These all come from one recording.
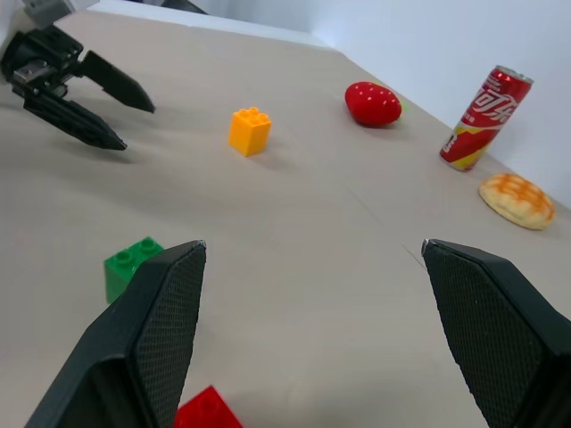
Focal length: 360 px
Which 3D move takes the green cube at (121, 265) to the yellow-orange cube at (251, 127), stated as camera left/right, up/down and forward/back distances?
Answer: Right by 5.3 cm / up by 11.5 cm / forward by 17.1 cm
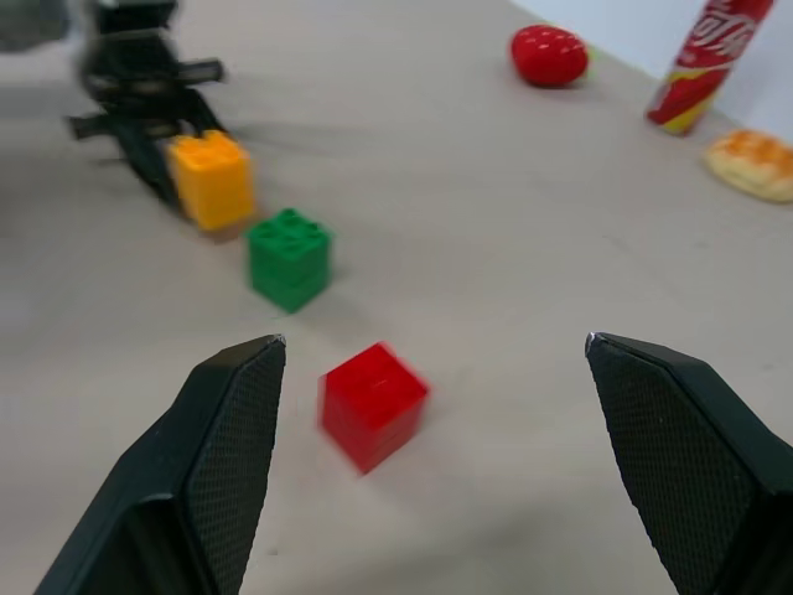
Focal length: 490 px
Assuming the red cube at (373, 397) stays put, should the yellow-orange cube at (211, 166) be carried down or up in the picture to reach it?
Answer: Down
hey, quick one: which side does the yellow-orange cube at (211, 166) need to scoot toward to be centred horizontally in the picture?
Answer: Right
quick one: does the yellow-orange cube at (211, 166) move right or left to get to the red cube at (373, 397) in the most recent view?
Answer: Right
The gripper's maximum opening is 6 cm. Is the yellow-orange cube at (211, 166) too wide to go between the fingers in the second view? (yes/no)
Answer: No
